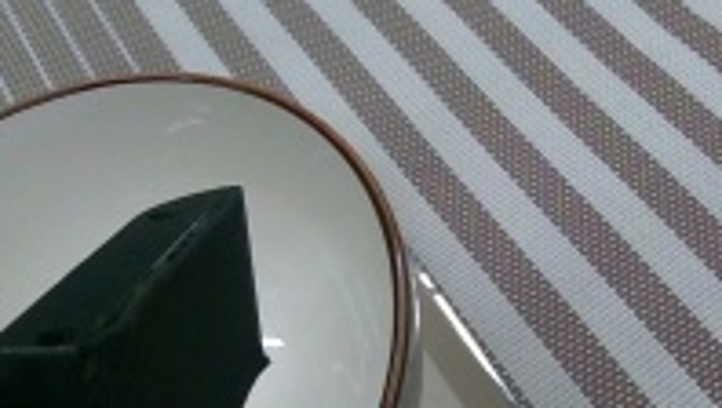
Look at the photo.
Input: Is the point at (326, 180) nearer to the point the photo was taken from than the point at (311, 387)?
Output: Yes.
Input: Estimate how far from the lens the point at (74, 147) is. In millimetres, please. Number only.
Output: 175
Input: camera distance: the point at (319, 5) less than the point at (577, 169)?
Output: No.
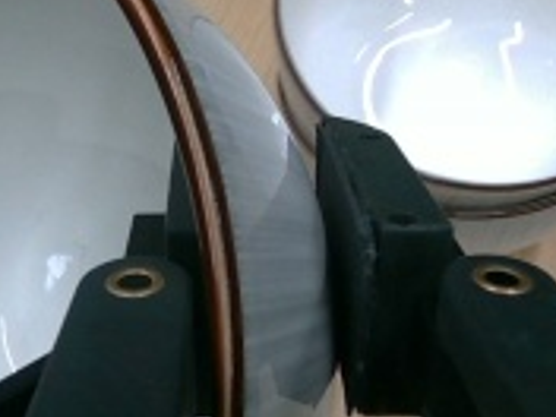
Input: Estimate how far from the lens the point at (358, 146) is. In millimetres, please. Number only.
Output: 104
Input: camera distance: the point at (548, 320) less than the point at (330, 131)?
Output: Yes.
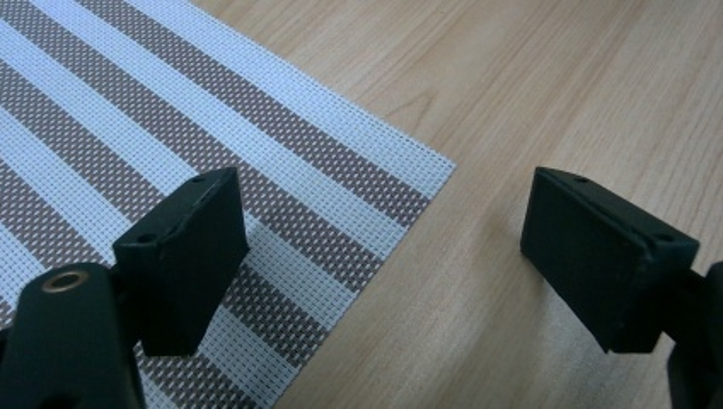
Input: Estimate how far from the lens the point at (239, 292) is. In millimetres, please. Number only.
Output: 96
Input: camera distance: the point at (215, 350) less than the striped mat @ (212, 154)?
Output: Yes.
